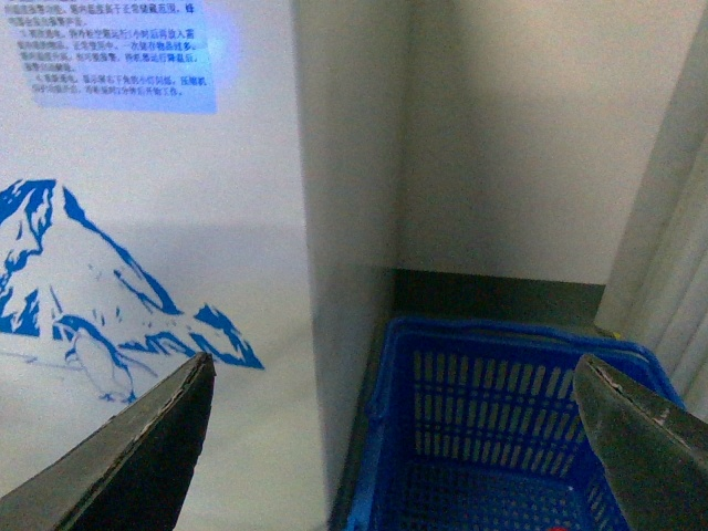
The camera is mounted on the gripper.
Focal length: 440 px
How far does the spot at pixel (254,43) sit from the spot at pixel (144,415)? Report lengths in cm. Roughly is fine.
17 cm.
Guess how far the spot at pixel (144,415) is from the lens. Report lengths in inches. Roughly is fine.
3 in.
